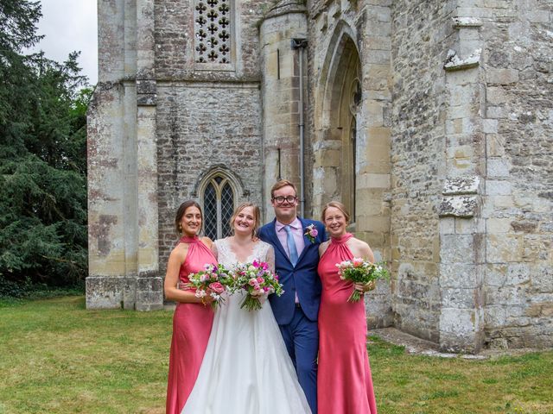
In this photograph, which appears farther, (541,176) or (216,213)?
(216,213)

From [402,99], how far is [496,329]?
410 centimetres

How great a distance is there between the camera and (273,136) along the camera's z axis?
1609 cm

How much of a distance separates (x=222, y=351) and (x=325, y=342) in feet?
2.64

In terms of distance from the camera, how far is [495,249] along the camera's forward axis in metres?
9.28

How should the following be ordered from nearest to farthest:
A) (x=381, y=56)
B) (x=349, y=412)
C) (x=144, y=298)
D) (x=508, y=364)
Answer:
(x=349, y=412) < (x=508, y=364) < (x=381, y=56) < (x=144, y=298)

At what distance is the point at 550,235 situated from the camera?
9516mm

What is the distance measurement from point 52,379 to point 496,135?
6.84m

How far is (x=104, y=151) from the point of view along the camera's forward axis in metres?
16.9

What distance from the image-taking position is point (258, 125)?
17.2 m

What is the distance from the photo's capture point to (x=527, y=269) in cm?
940

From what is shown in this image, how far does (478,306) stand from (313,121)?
722 centimetres

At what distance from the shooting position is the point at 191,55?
17047 mm

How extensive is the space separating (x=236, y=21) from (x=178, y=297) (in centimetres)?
1332

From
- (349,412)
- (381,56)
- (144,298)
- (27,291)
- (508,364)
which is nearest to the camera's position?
(349,412)

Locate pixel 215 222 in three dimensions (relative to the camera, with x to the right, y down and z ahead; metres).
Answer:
(-1.60, 0.42, 17.25)

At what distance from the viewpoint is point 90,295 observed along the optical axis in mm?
16625

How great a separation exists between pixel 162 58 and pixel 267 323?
12950 mm

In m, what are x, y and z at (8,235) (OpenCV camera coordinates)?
(-8.17, 0.88, 20.00)

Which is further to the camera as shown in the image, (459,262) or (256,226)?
(459,262)

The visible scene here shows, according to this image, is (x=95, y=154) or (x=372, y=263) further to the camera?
(x=95, y=154)

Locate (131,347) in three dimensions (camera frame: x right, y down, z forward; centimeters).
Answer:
(-237, 230, 1076)

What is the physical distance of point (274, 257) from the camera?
5.25 metres
